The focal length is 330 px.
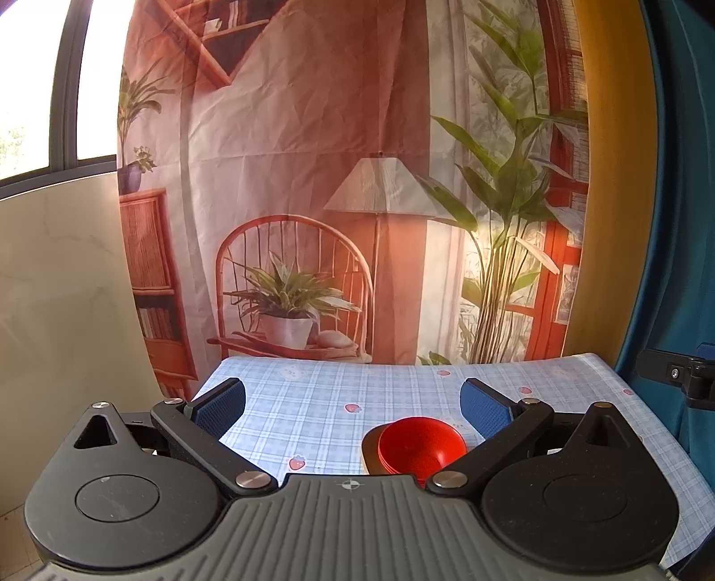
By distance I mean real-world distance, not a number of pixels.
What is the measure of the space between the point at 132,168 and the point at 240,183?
33.9cm

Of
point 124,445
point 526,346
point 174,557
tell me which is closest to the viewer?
point 174,557

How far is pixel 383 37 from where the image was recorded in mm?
516

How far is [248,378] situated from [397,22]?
0.794 meters

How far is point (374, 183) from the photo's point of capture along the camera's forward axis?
0.646 metres

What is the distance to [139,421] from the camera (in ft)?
0.279

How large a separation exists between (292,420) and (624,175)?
2.988 ft

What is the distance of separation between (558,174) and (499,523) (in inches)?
29.11

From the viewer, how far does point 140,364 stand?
38.01 inches

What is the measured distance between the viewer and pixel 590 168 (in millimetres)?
555

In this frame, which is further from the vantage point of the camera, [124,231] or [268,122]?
[124,231]

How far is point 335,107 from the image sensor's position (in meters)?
0.590

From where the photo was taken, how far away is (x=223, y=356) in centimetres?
86.7

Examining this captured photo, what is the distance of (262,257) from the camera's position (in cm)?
73.8

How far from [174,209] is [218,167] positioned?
0.529 ft

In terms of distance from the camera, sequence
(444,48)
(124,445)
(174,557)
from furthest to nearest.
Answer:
(444,48) → (124,445) → (174,557)

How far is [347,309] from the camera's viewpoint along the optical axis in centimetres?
76.4

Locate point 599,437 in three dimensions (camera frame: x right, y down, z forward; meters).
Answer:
(0.077, 0.042, 0.076)

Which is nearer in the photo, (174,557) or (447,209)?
(174,557)

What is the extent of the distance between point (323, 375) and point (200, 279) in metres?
0.402

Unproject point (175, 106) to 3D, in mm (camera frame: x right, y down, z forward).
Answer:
(-416, -458, 612)

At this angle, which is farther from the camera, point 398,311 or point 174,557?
point 398,311

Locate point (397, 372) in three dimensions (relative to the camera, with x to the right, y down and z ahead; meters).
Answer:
(0.093, 0.145, 0.674)
